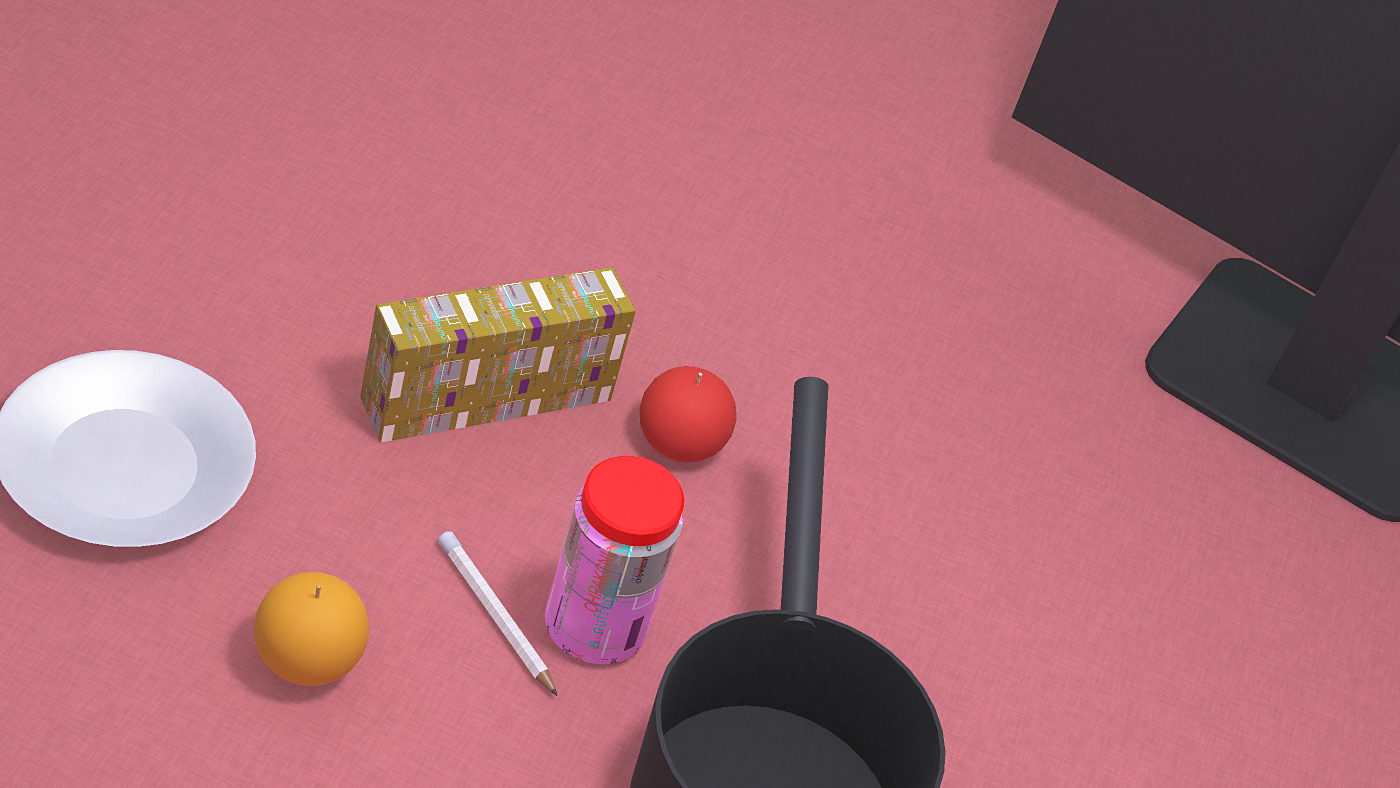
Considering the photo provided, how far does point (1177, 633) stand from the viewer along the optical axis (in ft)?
5.581

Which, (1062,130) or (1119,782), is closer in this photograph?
(1119,782)

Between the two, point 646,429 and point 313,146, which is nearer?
point 646,429

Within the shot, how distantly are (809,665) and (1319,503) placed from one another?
461 millimetres

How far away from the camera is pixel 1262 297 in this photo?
1931mm

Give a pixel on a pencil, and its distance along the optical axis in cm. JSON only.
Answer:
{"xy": [496, 610], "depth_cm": 158.2}

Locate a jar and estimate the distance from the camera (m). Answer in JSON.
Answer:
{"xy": [614, 559], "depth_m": 1.502}

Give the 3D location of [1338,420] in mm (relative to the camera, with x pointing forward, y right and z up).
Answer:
(1858, 461, -19)

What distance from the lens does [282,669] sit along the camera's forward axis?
149.6 centimetres

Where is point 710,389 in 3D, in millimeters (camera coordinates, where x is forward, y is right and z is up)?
(1679, 7, 3)

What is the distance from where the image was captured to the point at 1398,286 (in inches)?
69.26

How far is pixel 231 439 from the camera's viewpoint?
1621 mm

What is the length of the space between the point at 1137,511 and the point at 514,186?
1.639ft

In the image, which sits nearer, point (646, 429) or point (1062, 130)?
point (646, 429)

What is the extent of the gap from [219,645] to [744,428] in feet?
1.312

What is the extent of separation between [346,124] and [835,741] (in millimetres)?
601

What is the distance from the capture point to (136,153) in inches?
70.67

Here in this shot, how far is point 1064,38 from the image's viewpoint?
1830 mm

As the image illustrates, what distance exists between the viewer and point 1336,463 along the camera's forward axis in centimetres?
182.7
